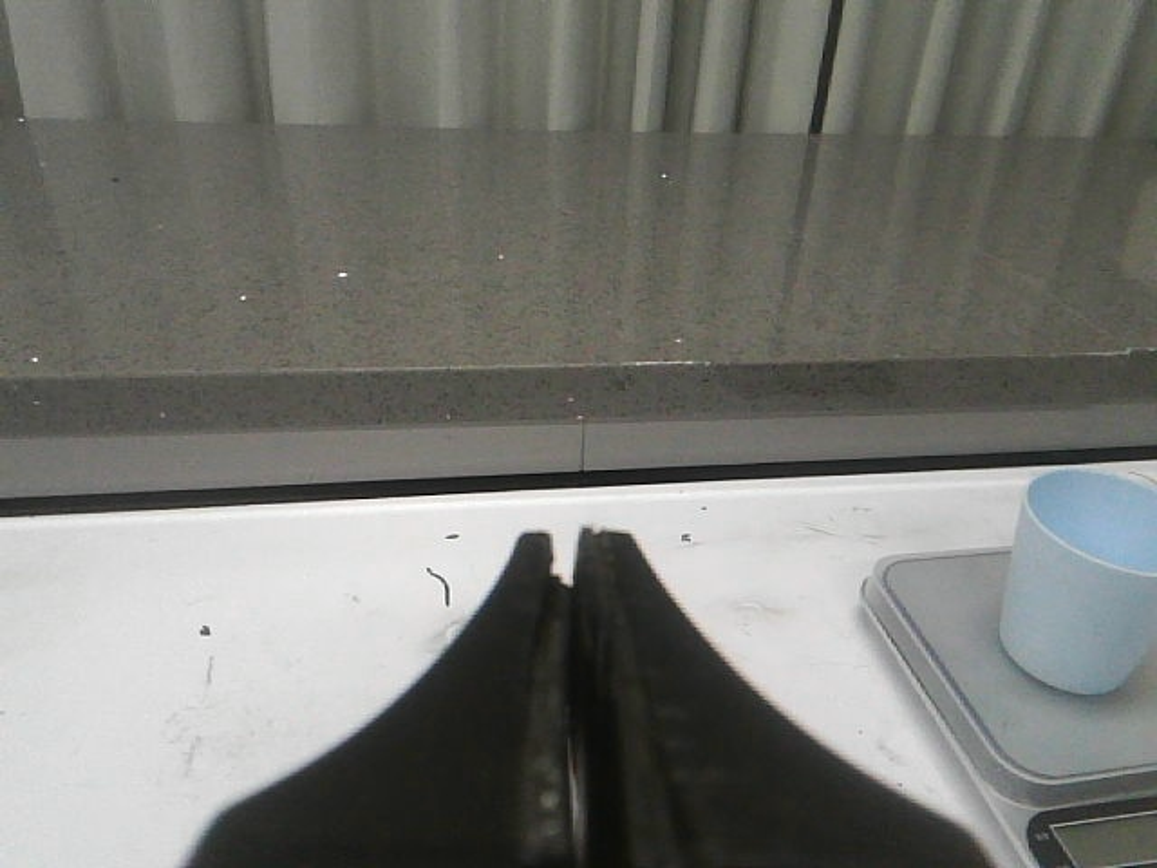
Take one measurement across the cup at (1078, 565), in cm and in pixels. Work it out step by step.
Real size ~ 10.0 cm
Opposite edges: (1078, 471), (1078, 693)
Apparent size = 693 - 471 = 222 px
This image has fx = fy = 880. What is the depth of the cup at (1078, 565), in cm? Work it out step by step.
Distance from the camera = focal length * real size / apparent size = 880 * 10.0 / 222 = 39.6 cm
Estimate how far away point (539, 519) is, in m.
0.571
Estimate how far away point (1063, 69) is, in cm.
121.0
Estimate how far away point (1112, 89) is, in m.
1.208
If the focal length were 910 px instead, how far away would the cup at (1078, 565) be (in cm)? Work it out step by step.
Distance from the camera = focal length * real size / apparent size = 910 * 10.0 / 222 = 41.0 cm
